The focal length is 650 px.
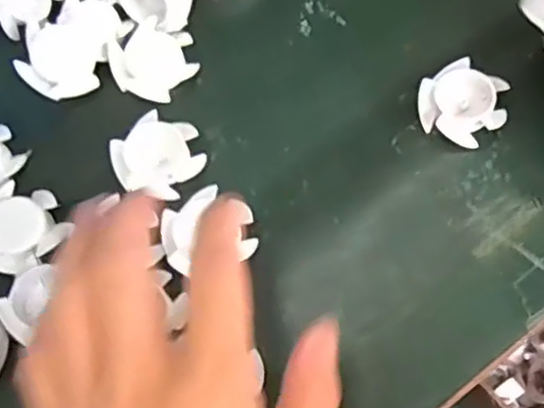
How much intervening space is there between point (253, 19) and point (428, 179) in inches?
5.07

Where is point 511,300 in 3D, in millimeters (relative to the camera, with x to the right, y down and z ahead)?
(105, 42, 274)

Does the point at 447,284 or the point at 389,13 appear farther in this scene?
the point at 389,13

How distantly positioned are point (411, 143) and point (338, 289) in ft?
0.258

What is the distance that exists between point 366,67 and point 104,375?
0.654 feet

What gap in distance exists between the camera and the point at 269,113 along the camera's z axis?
0.327 metres

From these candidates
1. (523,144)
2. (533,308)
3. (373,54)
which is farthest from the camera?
(373,54)

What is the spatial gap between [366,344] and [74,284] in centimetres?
12.7

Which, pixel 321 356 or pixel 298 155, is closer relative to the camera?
pixel 321 356

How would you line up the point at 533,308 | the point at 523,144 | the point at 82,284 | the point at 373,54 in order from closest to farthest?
the point at 82,284 → the point at 533,308 → the point at 523,144 → the point at 373,54

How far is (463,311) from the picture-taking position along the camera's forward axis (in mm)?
277

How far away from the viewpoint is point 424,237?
28.9 cm

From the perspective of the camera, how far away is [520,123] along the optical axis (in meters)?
0.300

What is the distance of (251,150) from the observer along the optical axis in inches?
12.56

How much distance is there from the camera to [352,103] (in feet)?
1.060

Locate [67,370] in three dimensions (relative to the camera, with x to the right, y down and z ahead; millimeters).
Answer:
(-63, 52, 210)

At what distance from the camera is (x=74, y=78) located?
33.5 centimetres

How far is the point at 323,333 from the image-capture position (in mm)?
229

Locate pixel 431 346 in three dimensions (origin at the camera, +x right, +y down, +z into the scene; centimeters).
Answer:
(7.0, 6.2, 27.4)

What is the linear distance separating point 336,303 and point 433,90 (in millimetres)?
109

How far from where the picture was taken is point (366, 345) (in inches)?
10.96

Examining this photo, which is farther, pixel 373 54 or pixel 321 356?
pixel 373 54

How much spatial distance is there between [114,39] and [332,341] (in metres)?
0.196
